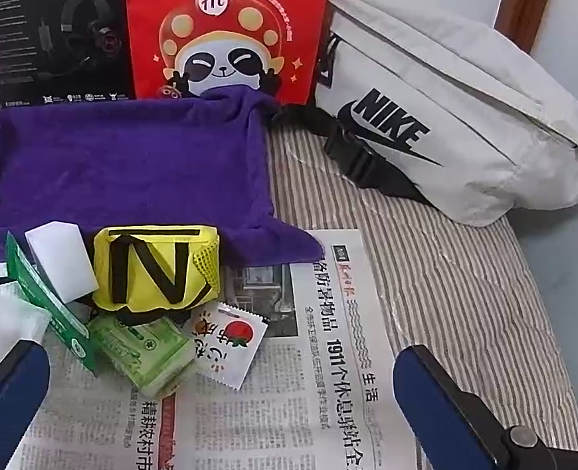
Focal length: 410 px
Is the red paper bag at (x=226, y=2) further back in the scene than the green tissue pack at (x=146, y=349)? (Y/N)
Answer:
Y.
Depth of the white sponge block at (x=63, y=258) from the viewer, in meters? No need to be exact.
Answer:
About 0.26 m.
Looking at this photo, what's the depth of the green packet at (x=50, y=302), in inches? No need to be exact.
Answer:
About 11 in.
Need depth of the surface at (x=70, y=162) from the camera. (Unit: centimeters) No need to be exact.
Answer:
About 42 cm.
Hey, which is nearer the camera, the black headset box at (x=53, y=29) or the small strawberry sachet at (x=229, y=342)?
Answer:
The small strawberry sachet.
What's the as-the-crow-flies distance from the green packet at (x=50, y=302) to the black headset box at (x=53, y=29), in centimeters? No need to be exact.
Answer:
About 35 cm.
